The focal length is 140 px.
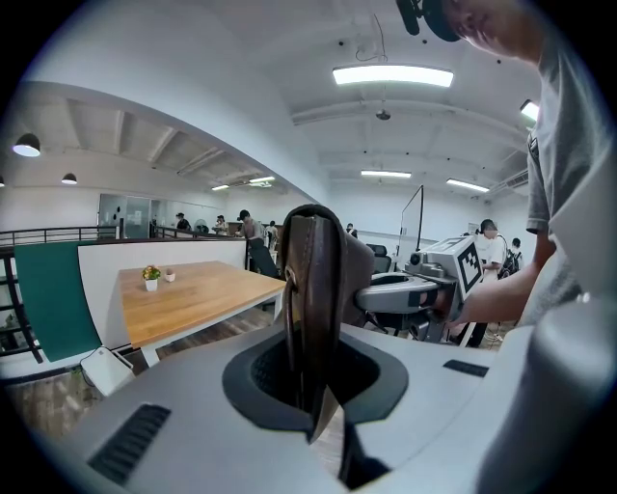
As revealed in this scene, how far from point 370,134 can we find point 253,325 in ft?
13.782

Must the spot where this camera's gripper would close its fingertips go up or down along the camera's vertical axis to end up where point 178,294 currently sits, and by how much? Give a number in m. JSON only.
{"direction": "down", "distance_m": 0.215}

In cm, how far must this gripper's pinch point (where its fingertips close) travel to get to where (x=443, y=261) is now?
18.7

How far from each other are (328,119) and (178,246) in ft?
10.553

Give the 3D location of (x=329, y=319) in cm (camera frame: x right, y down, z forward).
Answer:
(1.2, 4.3, 8.1)

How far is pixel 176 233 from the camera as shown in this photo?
323.8 cm

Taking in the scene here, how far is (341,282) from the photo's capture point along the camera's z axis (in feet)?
0.275

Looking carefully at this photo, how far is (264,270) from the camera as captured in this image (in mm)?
1953

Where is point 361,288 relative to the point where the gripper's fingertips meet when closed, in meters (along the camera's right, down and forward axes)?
(0.056, -0.003, 0.060)

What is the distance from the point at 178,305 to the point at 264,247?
5.651 ft

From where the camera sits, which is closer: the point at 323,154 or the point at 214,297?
the point at 214,297

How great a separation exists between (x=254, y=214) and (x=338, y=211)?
142.71 inches

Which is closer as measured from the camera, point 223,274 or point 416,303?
point 416,303

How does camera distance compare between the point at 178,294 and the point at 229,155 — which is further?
the point at 229,155

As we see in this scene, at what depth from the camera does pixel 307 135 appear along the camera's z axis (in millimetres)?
3059

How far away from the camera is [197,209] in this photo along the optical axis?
598.6 cm

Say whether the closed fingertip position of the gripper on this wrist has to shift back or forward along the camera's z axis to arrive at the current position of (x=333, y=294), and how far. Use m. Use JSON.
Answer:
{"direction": "back", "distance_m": 0.028}

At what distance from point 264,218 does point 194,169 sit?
3.717 m

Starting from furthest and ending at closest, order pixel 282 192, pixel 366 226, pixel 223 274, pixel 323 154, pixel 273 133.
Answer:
pixel 282 192, pixel 366 226, pixel 323 154, pixel 273 133, pixel 223 274

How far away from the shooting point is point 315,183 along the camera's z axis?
391.2 centimetres

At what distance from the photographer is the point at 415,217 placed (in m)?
1.259

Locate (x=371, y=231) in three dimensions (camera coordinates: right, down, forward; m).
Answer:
(2.112, -0.547, 4.638)

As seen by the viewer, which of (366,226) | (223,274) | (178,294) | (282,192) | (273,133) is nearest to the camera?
(178,294)

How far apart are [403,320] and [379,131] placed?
3.780 meters

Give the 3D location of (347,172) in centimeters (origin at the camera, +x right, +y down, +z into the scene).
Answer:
(133.2, -258.6, 458.0)

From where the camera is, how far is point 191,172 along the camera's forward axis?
4.986 m

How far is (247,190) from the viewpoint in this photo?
6175 millimetres
